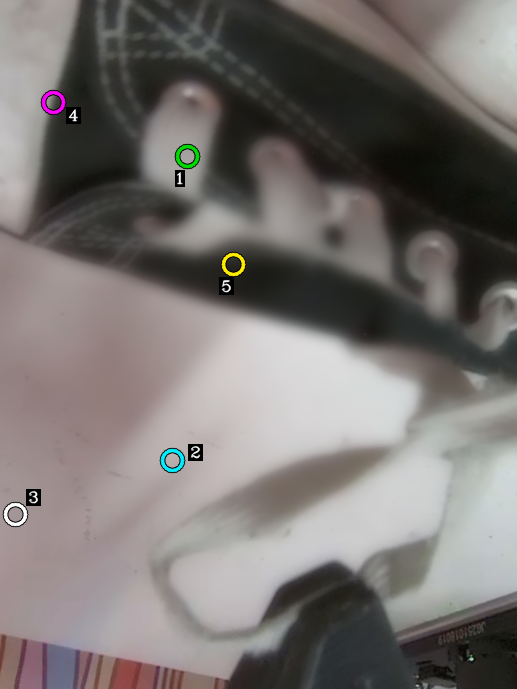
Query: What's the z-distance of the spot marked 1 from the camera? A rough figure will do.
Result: 105 mm.
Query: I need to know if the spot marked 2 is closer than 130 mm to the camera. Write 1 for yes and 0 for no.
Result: 0
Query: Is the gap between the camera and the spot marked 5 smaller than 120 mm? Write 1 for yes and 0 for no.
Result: 0
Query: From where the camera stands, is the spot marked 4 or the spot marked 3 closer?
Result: The spot marked 4.
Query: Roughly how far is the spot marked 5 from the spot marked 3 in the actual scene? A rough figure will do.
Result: 259 mm.
